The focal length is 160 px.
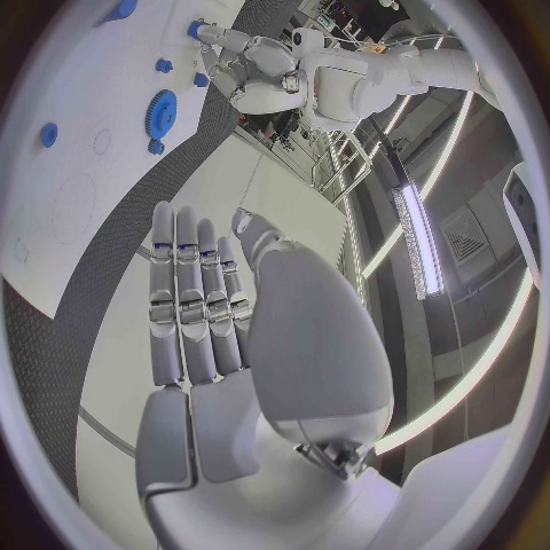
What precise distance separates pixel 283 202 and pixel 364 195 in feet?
7.94

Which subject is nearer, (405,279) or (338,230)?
(338,230)

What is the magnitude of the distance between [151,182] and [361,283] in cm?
223.9

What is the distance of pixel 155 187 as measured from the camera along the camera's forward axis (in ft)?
0.85

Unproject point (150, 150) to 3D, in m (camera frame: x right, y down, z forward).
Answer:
(-0.186, -0.156, 0.170)

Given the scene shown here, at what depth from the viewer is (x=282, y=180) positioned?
1.24 metres

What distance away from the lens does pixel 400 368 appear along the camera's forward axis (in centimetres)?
155.1

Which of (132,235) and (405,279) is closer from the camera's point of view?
(132,235)

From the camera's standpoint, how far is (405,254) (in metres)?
1.86

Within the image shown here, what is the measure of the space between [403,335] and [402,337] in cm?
3.1

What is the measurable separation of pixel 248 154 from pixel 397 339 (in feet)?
8.54

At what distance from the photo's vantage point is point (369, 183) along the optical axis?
2.62 metres

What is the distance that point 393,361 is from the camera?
1.66 m

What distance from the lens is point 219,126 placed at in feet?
1.38

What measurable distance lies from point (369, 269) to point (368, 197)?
1.76 meters

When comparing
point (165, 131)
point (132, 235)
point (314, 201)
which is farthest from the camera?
point (314, 201)

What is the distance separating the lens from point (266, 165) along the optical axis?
121.8cm

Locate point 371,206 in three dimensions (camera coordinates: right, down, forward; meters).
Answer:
(1.950, -1.051, 2.487)

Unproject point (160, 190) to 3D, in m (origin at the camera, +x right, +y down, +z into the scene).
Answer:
(-0.255, -0.159, 0.291)

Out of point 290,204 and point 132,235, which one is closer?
point 132,235

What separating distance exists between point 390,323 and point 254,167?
94.96 inches

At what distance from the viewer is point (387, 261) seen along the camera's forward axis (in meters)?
2.10

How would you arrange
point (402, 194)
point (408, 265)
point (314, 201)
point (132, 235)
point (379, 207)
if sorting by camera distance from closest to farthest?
1. point (132, 235)
2. point (402, 194)
3. point (314, 201)
4. point (408, 265)
5. point (379, 207)
